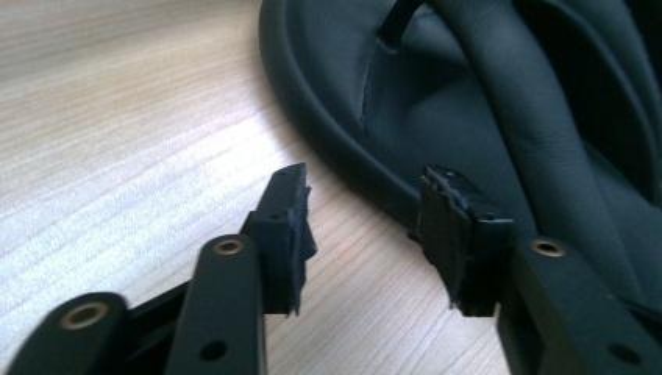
<question>Guess how far the point at <555, 142> is from the lens. Answer in cm. Just the number.</question>
<answer>9.5</answer>
<question>Guess how far the point at <397, 164> is from the lens. Answer in cm. Just the number.</question>
<answer>13.6</answer>
<question>Which lies at a shorter distance from the camera: the point at <523, 175> or the point at <316, 338>?</question>
<answer>point at <523, 175></answer>
<question>what depth is the point at <94, 144> at
Answer in cm. Just the number.</question>
<answer>11.8</answer>
<question>Find the depth of the point at <19, 203>. Answer in cm. Just the number.</question>
<answer>10.5</answer>
<question>Depth of the point at <341, 346> from the viewer, in cm? Just the number.</question>
<answer>12.7</answer>
